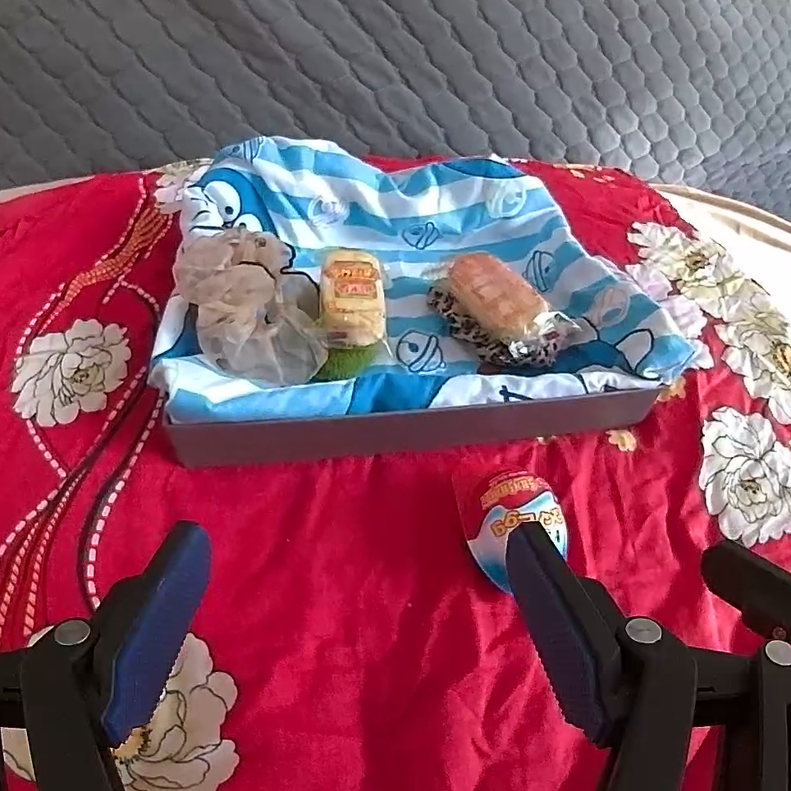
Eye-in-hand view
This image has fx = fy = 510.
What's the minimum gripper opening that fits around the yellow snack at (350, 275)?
38 mm.

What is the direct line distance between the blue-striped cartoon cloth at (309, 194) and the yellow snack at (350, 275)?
106 mm.

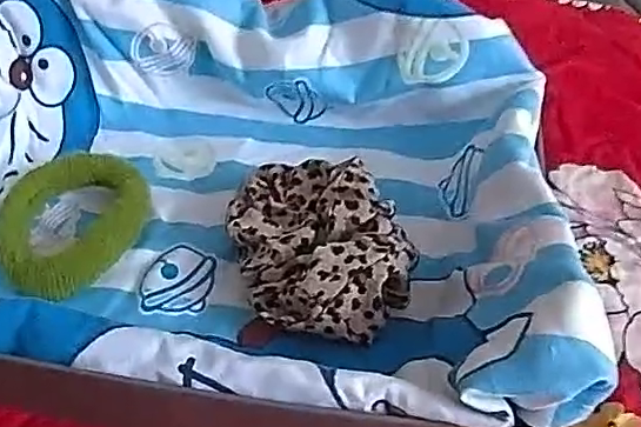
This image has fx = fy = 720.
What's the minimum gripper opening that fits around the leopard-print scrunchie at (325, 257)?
63 mm.

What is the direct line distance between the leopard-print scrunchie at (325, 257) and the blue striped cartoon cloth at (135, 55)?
192 mm.

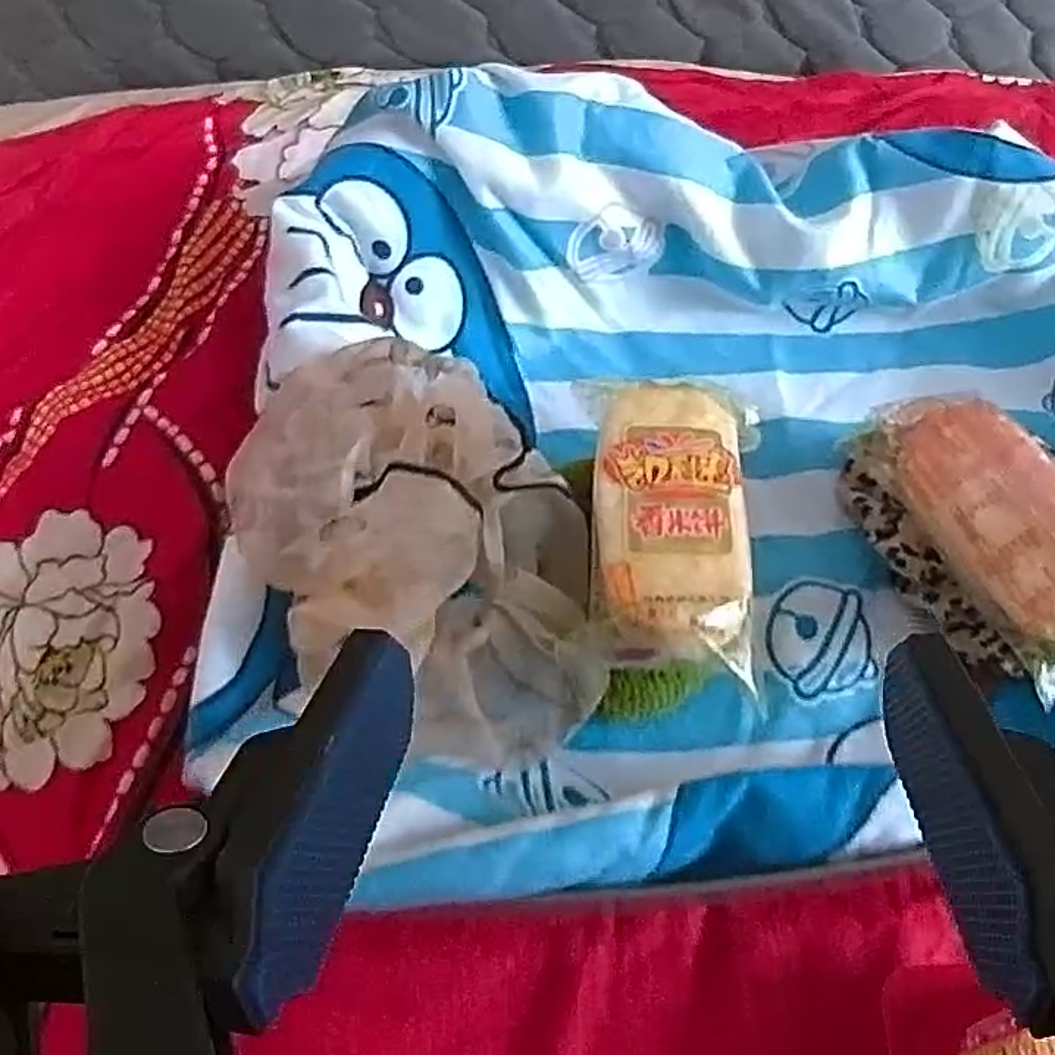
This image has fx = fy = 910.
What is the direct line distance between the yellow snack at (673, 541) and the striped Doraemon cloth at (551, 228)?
125 mm.

